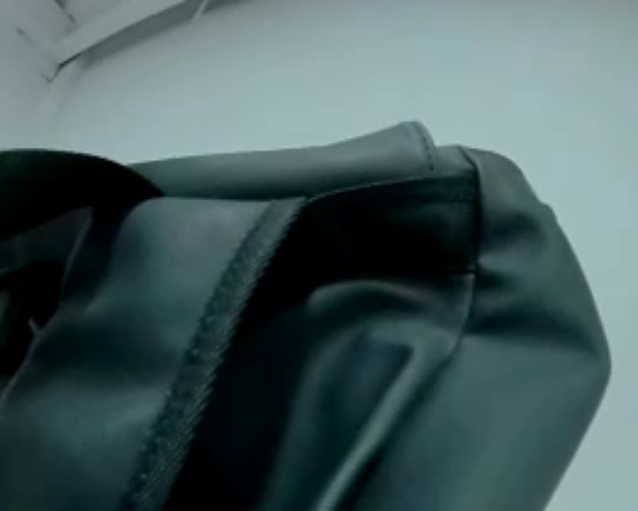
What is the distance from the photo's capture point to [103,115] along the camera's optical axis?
1234 millimetres

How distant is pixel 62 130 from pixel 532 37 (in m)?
1.610

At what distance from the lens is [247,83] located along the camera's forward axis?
1.037 meters

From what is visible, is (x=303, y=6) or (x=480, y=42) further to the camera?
(x=303, y=6)

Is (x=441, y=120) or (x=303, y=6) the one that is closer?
(x=441, y=120)

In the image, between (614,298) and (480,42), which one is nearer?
(614,298)

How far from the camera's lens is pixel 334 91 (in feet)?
2.992

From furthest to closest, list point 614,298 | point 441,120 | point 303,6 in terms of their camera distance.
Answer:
point 303,6, point 441,120, point 614,298

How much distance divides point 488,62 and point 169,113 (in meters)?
0.887

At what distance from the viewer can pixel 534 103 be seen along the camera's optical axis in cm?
74.1

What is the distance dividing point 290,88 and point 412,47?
1.091 feet

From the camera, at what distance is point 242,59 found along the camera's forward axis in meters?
1.118

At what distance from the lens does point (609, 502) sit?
0.352 m

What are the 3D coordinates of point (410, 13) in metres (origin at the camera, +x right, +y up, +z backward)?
(0.263, 0.724, -1.025)

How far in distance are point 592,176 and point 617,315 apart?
0.280m

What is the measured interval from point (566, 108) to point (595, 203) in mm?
259

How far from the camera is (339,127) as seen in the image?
2.754 feet

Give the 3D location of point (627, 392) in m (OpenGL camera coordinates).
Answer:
(0.458, -0.178, -0.423)

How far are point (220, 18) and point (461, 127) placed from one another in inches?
43.33

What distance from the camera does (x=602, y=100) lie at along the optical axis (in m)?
0.702

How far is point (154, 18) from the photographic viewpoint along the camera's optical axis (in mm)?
1490

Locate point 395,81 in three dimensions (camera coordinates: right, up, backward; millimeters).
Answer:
(182, 425, -876)

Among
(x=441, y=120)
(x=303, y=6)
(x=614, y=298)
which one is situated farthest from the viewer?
(x=303, y=6)
